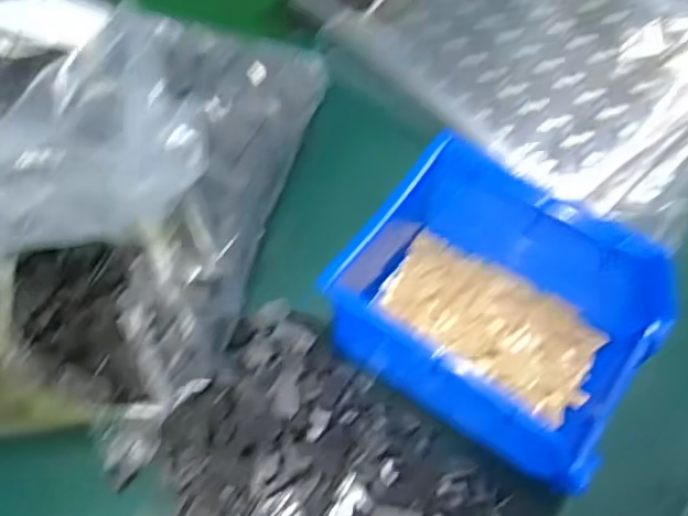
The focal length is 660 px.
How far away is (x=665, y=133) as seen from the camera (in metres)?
0.420

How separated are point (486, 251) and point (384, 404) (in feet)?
0.351

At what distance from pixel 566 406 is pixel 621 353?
0.038 meters

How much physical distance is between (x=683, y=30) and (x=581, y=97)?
0.089m

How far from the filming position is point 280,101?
1.168 ft

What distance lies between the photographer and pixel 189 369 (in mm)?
288

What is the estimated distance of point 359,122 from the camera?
443mm

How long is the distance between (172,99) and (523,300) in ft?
0.662

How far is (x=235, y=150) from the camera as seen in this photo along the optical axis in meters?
0.311

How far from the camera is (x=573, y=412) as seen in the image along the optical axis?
32.0 cm

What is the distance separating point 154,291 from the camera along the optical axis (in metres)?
0.277

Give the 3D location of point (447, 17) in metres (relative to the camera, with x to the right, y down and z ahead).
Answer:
(0.065, -0.154, 0.444)

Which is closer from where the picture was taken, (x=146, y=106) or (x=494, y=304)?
(x=146, y=106)

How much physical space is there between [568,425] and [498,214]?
0.371ft

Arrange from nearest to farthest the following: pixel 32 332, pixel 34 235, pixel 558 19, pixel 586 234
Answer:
pixel 34 235 < pixel 32 332 < pixel 586 234 < pixel 558 19

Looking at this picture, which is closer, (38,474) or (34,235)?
(34,235)

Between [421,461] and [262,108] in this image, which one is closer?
[421,461]

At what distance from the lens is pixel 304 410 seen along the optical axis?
30.0 cm

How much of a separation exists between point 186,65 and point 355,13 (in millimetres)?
161

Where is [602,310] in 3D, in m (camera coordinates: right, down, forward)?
(0.131, 0.028, 0.342)

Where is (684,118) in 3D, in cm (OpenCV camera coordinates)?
(20.8, -8.4, 42.6)

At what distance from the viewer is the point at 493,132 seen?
0.405 meters

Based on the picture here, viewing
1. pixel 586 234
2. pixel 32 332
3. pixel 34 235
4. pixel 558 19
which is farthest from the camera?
pixel 558 19
